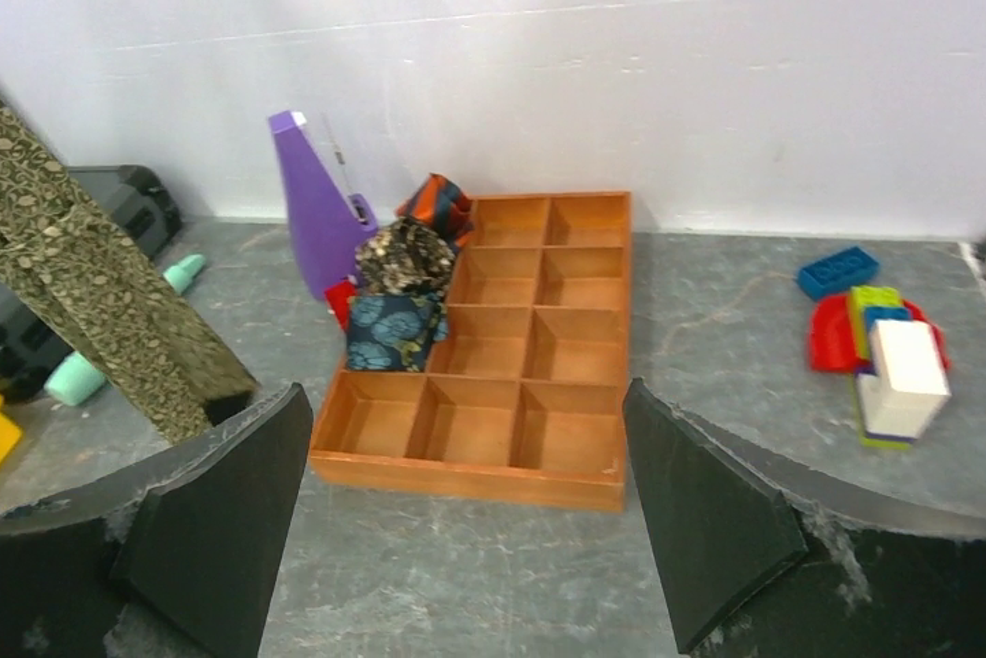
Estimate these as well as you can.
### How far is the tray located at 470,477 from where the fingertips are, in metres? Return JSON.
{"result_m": 0.32}

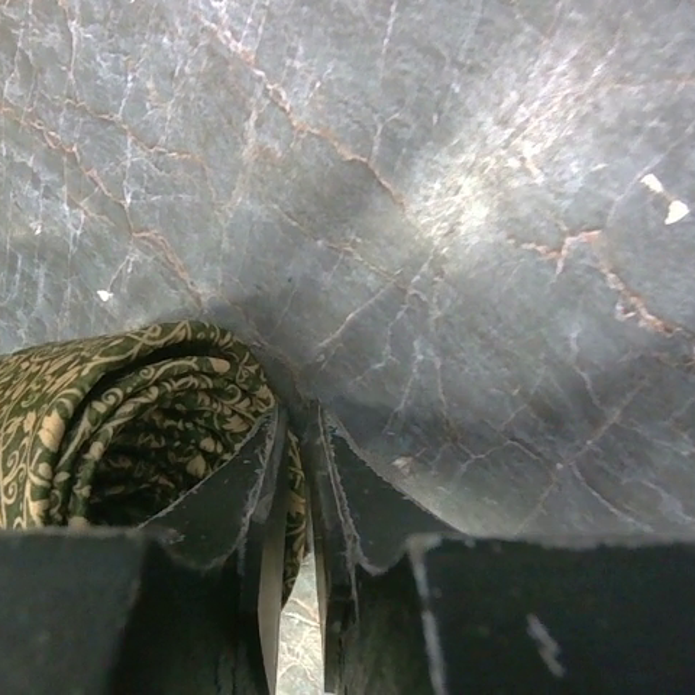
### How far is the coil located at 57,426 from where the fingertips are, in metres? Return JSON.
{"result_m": 0.05}

